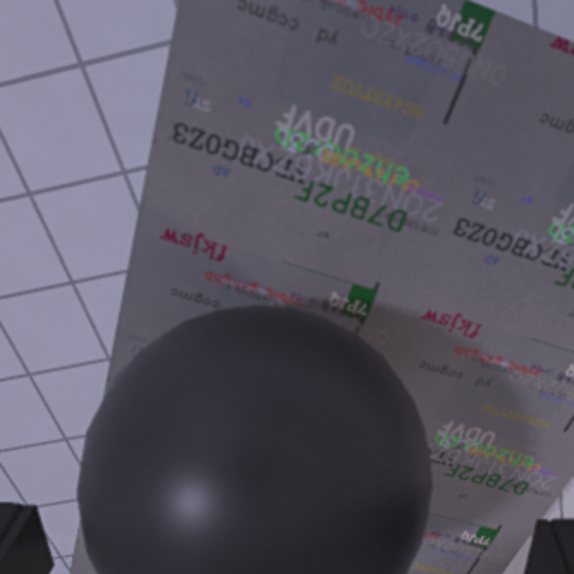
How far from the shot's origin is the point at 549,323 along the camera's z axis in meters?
0.131

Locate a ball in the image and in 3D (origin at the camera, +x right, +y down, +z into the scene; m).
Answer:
[255,487], at (-0.004, 0.027, 0.083)

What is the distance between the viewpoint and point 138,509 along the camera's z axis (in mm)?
86

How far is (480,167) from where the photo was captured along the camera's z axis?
117mm

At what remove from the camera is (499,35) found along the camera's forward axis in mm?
107

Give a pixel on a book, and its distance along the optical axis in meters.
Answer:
(433, 219), 0.123 meters

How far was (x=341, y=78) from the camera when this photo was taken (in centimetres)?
11.2

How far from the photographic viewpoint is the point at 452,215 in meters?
0.122

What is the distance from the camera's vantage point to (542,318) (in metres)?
0.131

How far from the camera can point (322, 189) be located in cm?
12.2
